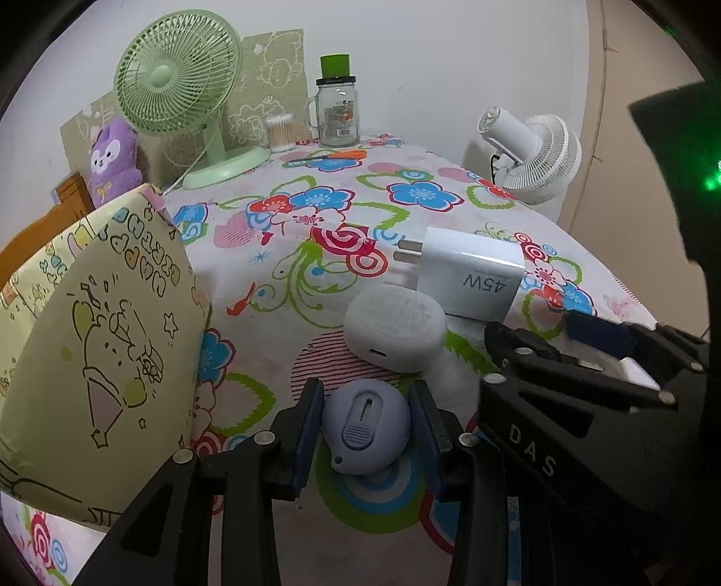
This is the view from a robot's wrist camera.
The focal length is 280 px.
Would you say the surface at (553, 213) lies more than 39 cm from where the camera is? Yes or no?
Yes
From where this photo was taken, how far away is the surface at (190, 387)?
Around 12.1 cm
distance from the surface at (553, 213) to the surface at (190, 387)?
Around 135.1 cm
